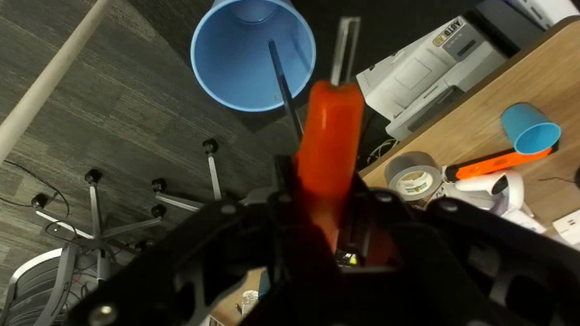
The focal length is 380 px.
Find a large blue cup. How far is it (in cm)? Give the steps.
Position in the image: (533, 133)
Edge pixels: (518, 103), (543, 150)
Size in pixels = sqrt((543 - 518)^2 + (150 - 103)^2) = 53 px
True size ≈ 9.5 cm
Depth = focal length * true size / size in pixels = 380 * 9.5 / 53 = 68.1 cm
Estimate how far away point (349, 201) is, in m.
0.138
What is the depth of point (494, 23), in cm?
90.3
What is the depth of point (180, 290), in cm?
9.3
